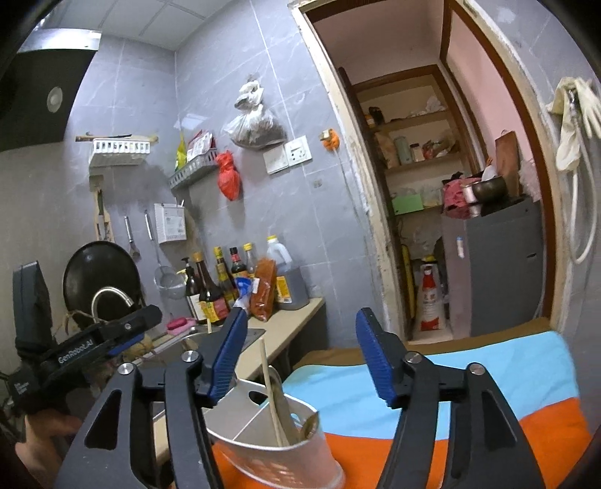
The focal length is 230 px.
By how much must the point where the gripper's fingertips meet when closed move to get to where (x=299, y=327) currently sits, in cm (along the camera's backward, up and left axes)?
(-50.4, -17.8, -0.2)

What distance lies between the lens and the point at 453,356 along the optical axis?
0.27 metres

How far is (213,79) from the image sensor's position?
80.8cm

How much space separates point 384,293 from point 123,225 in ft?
3.21

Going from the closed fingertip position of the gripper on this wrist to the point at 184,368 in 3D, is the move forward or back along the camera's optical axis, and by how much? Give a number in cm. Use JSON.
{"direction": "back", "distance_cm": 5.8}

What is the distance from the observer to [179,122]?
952mm

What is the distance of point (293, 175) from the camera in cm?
75.6

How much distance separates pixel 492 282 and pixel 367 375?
0.94 meters

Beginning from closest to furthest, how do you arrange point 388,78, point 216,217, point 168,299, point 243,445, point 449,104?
1. point 243,445
2. point 168,299
3. point 216,217
4. point 449,104
5. point 388,78

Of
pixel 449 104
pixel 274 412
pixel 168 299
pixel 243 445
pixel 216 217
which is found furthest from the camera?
pixel 449 104

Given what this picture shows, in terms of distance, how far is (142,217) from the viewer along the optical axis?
0.77 metres

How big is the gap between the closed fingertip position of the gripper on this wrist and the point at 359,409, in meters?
0.24

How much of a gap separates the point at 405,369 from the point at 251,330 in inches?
25.14

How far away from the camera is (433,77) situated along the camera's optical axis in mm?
1309

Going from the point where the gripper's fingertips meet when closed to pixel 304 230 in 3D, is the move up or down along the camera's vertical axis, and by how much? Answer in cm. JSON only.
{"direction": "up", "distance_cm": 10.8}

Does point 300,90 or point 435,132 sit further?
point 435,132

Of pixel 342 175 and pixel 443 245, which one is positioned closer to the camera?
pixel 342 175

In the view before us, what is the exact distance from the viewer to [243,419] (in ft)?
0.71

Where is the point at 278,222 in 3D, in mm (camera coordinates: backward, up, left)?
(-821, 104, 71)

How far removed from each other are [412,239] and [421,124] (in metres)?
1.03

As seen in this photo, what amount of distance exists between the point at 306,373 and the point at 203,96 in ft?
3.85

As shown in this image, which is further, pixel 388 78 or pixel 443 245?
pixel 388 78

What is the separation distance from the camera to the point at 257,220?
857mm

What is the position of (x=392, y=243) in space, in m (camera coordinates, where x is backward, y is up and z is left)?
(-0.739, 0.026, -0.319)

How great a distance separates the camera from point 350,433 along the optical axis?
224 mm

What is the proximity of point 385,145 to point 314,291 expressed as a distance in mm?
1516

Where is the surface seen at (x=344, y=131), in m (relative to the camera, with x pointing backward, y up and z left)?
(-0.657, 0.383, -0.147)
